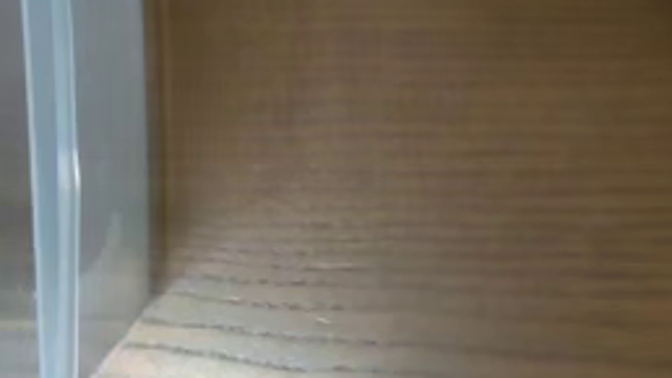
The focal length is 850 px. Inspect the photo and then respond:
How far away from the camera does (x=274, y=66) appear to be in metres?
0.259

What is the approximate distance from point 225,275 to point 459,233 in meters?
0.074

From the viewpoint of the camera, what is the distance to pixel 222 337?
0.886 ft

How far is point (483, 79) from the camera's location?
25.4 cm

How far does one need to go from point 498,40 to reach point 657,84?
5.0 cm

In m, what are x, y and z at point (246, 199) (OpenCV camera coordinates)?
(-0.027, 0.003, 0.264)

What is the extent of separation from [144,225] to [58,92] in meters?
0.048

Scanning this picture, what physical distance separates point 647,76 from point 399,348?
11.2cm

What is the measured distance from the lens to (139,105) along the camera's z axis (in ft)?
0.864

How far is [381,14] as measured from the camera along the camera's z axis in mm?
254

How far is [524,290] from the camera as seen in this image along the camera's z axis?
0.260m

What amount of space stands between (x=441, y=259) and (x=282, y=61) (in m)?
0.078

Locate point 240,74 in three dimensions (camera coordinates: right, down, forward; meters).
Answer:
(-0.028, -0.035, 0.260)

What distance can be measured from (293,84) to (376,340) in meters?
0.084

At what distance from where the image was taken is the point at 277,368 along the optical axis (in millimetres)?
270

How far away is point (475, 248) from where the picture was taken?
0.260 m

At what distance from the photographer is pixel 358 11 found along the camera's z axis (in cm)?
25.5

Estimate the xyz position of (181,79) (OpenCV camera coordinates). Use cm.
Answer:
(-4.7, -3.3, 26.2)
